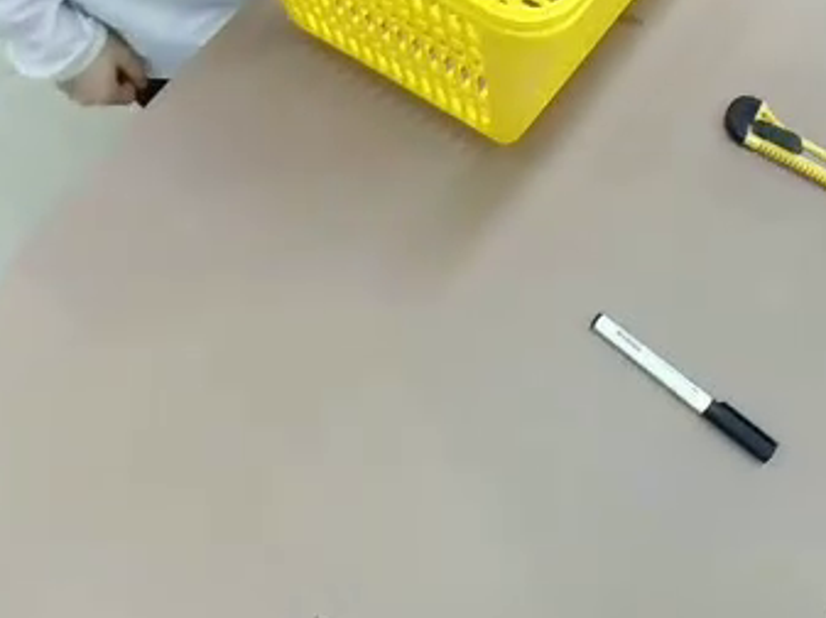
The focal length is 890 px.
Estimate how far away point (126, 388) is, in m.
0.519
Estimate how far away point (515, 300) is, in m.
0.547
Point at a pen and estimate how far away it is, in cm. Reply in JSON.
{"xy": [604, 324], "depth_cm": 54.1}
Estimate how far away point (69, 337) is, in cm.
52.6
